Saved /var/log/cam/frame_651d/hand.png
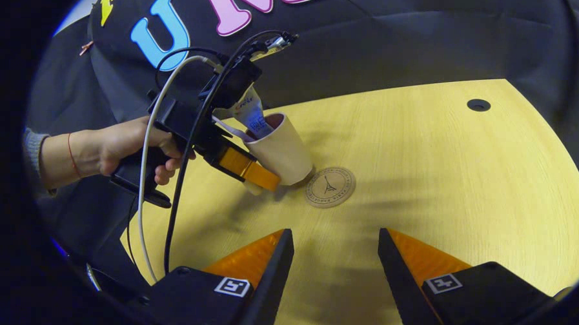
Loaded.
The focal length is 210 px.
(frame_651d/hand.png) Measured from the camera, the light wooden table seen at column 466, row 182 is 0.205 metres away.
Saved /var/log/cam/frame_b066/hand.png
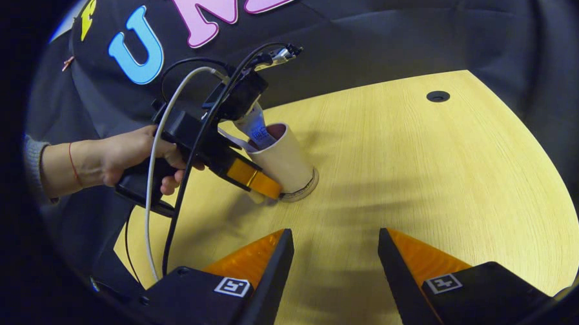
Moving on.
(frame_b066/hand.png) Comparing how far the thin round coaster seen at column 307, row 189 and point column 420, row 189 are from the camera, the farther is the thin round coaster seen at column 307, row 189.
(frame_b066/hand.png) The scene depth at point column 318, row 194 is 0.319 metres.
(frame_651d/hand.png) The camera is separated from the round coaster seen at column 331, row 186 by 0.325 metres.
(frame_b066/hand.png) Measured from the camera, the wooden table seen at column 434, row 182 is 0.230 metres away.
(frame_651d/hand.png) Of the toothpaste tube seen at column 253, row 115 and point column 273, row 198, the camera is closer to the toothpaste tube seen at column 253, row 115.
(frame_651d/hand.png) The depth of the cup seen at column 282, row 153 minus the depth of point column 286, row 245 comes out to 0.154 metres.
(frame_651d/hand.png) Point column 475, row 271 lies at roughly 0.057 metres from the camera.
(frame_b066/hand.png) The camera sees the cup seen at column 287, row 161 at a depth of 0.298 metres.
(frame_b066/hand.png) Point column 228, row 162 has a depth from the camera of 0.257 metres.
